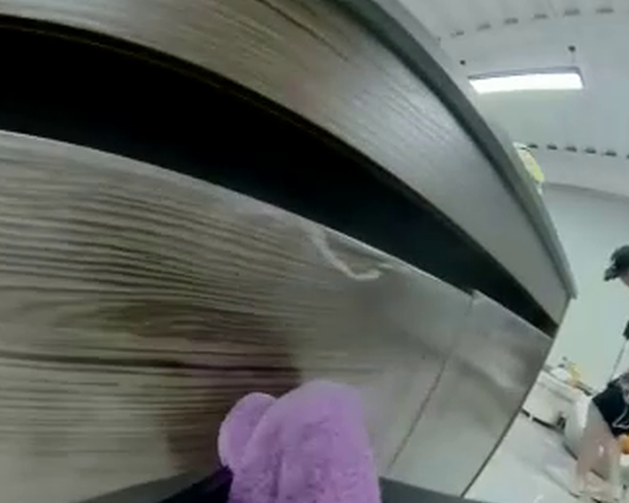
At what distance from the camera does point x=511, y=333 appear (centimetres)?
27.5 cm, roughly.
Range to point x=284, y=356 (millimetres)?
Maybe 110 mm.
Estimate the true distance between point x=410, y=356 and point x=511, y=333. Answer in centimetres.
My estimate is 18.3 cm.
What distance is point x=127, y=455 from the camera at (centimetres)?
Close to 7.5 cm.
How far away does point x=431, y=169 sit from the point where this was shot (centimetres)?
It's roughly 13.8 cm from the lens.
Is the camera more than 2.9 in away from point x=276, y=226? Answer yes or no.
Yes
